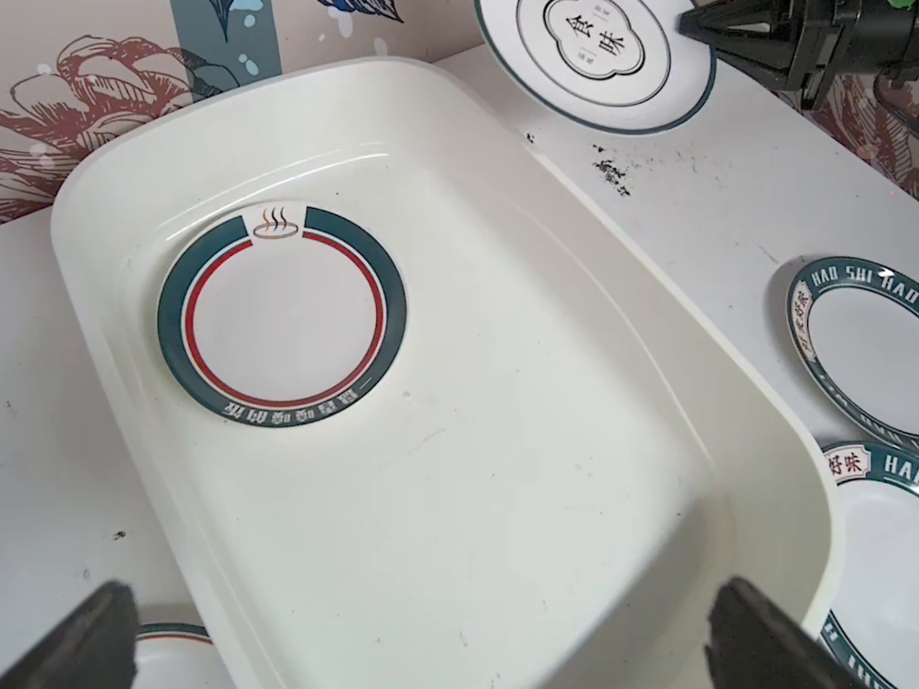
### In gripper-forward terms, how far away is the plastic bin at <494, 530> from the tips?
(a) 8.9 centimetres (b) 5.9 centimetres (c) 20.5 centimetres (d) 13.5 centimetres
(c) 20.5 centimetres

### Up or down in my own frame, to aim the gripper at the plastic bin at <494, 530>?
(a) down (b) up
(a) down

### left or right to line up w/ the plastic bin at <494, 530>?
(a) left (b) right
(b) right

